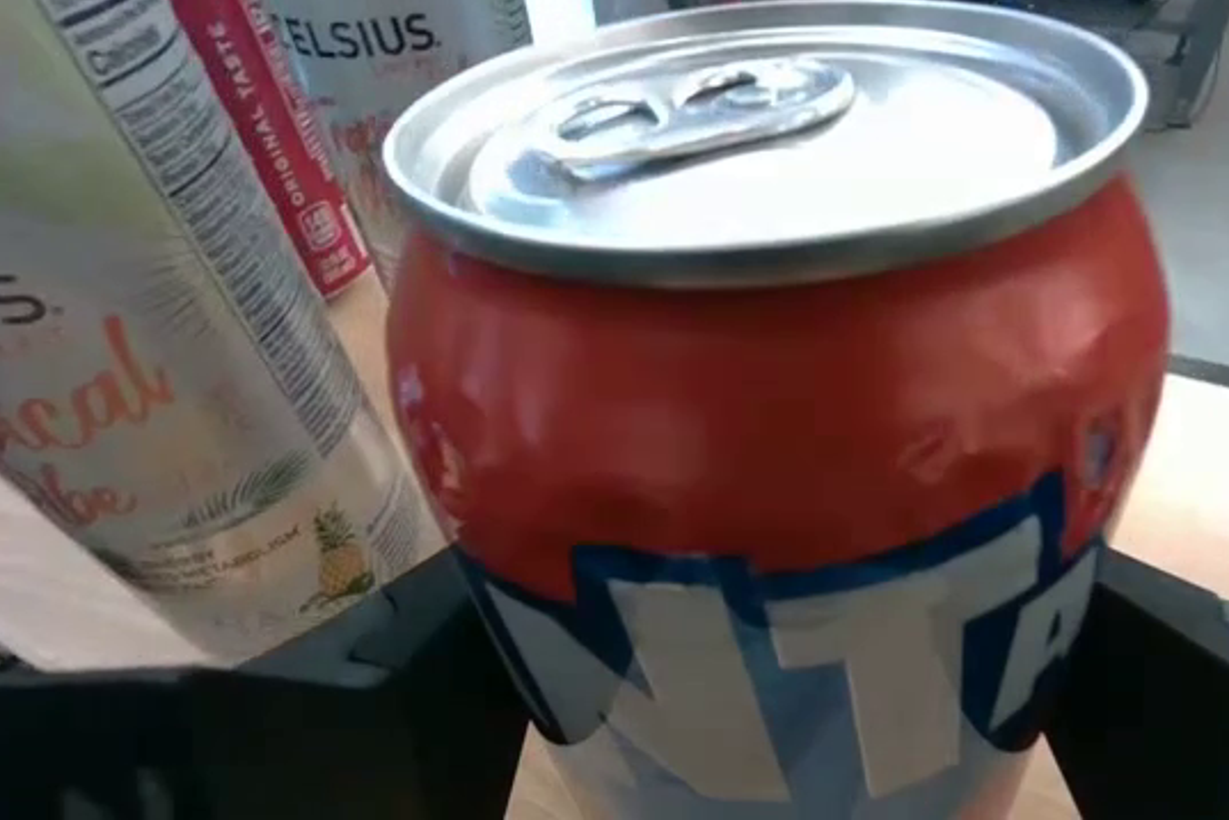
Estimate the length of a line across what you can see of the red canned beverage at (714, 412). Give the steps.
Actual size ≈ 6.5 cm
Edges: (400, 420), (1153, 403)
Apparent size = √((1153 - 400)² + (420 - 403)²) = 753 px
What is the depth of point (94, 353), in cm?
9.9
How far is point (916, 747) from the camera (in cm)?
6.7
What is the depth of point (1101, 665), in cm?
8.0
